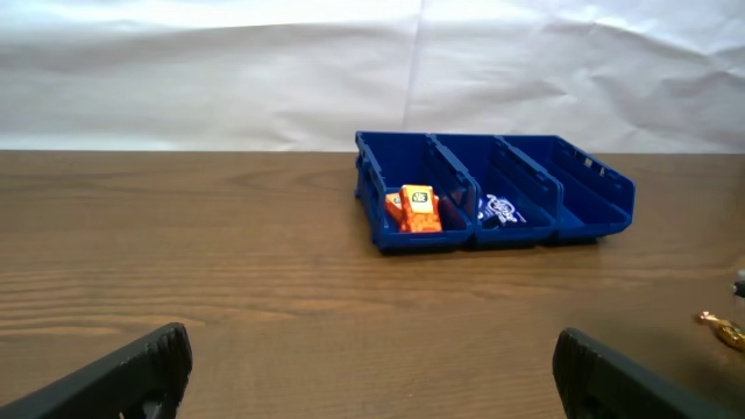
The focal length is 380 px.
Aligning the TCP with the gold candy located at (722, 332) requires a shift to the right.
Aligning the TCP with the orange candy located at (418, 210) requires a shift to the right.
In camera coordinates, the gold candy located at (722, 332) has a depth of 34 cm.
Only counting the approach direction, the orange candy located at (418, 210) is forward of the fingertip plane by 30 cm.
